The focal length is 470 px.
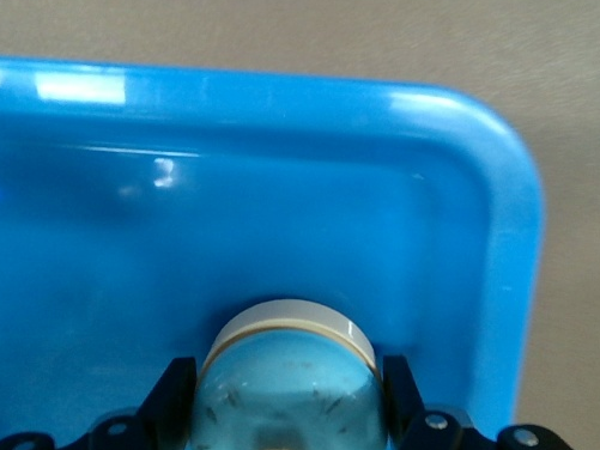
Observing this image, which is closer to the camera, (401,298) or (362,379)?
(362,379)

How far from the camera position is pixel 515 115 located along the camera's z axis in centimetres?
14.5

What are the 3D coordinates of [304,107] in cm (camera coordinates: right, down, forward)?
(0.1, -3.0, 11.6)

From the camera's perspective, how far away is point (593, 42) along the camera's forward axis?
0.139 m

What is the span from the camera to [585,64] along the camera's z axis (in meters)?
0.140

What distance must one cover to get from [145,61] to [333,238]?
0.083 metres

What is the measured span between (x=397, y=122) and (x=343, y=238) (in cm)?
4.8

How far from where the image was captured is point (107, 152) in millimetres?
151

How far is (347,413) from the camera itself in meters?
0.127

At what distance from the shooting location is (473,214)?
0.421 feet

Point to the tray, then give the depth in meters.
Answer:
[496, 229], 0.122 meters

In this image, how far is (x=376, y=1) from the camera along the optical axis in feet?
0.459

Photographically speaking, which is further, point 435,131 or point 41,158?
point 41,158

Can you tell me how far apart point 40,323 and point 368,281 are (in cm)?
11.5

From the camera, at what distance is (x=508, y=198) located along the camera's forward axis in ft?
0.394

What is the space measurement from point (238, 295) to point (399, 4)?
10.8 cm

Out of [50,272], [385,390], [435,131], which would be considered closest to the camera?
[435,131]

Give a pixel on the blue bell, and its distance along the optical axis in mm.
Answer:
[289, 397], 125 mm

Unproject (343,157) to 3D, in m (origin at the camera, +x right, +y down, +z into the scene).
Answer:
(0.013, -0.021, 0.143)
